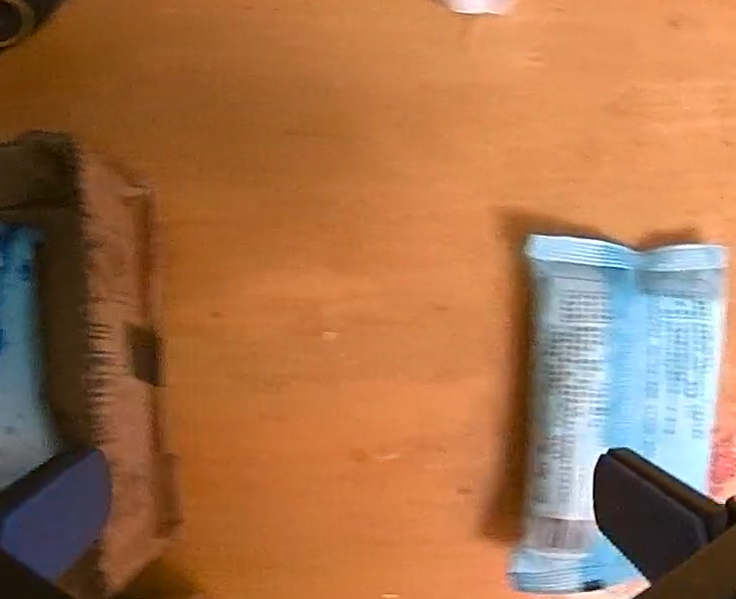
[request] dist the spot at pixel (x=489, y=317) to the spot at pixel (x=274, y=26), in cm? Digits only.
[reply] 13.4
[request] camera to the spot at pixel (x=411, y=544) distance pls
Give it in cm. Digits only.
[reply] 25.6
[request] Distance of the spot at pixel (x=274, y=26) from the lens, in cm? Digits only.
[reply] 26.7
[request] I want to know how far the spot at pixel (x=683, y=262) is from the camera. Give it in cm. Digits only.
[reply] 24.8
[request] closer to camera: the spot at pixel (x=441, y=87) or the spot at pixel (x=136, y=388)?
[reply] spot at pixel (x=136, y=388)
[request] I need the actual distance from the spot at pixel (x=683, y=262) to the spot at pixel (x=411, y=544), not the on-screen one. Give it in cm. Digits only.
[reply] 13.9
